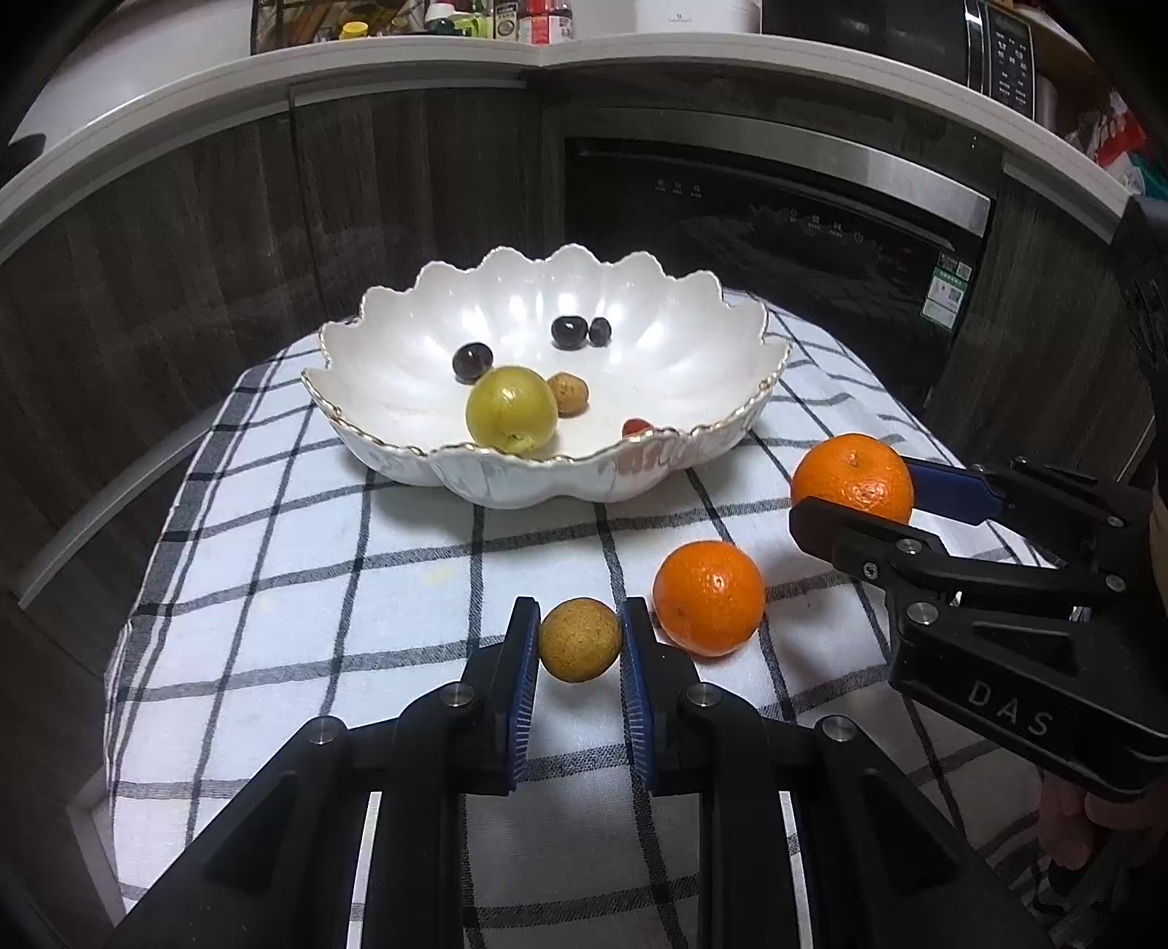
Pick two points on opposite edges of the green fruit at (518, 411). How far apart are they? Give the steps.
True span ≈ 4.6 cm
Endpoints: (469, 395), (555, 423)
Span in pixels = √((555 - 469)² + (423 - 395)²) = 90 px
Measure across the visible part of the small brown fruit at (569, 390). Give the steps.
True span ≈ 2.7 cm
Endpoints: (563, 372), (577, 414)
Span in pixels = √((577 - 563)² + (414 - 372)²) = 44 px
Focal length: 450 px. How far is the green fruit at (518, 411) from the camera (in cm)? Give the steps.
Depth = focal length · true span / span in pixels = 450 · 4.6 / 90 = 23.0 cm
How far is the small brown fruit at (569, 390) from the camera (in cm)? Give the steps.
Depth = focal length · true span / span in pixels = 450 · 2.7 / 44 = 27.6 cm
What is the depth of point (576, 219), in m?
0.619
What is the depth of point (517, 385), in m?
0.219
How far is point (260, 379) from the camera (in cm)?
31.9
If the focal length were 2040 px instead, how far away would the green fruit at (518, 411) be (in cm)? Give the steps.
Depth = focal length · true span / span in pixels = 2040 · 4.6 / 90 = 104.3 cm
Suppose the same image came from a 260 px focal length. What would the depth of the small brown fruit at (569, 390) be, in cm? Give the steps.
Depth = focal length · true span / span in pixels = 260 · 2.7 / 44 = 16.0 cm
